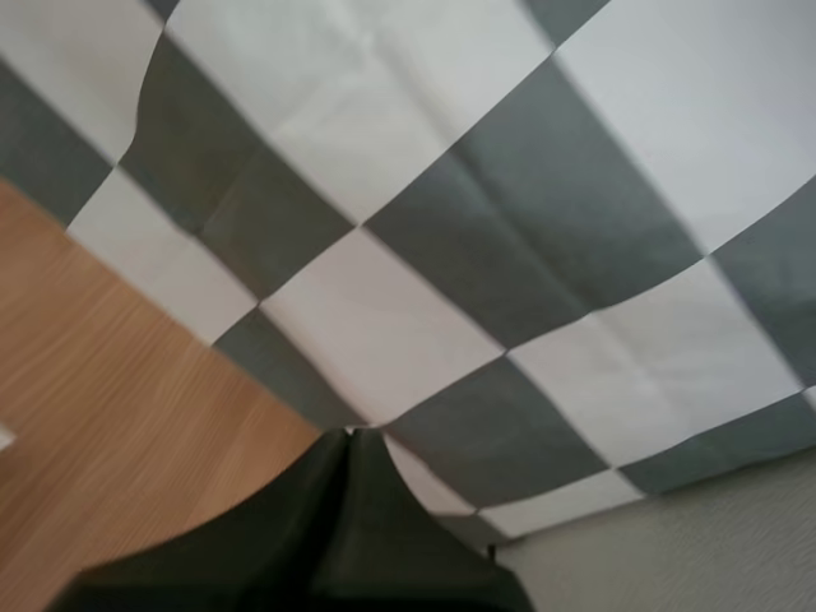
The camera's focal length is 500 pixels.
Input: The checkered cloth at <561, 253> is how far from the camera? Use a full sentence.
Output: Measured from the camera, the checkered cloth at <561, 253> is 32.4 cm away.
